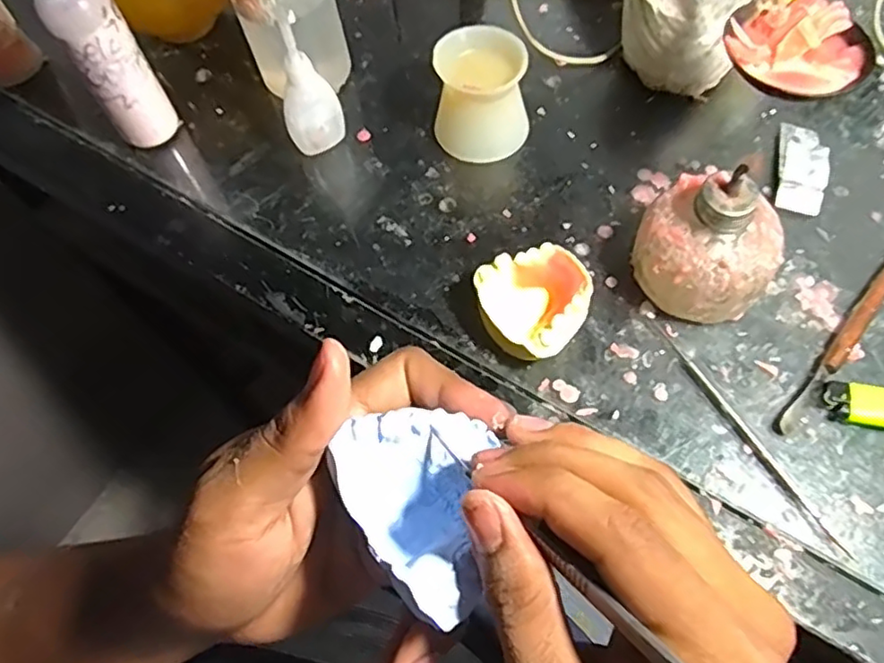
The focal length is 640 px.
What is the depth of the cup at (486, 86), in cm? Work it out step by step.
Edges: (480, 24), (480, 164)
True size ≈ 9.0 cm
Size in pixels = 164 − 24 = 140 px
Depth = focal length × true size / size in pixels = 640 × 9.0 / 140 = 41.1 cm
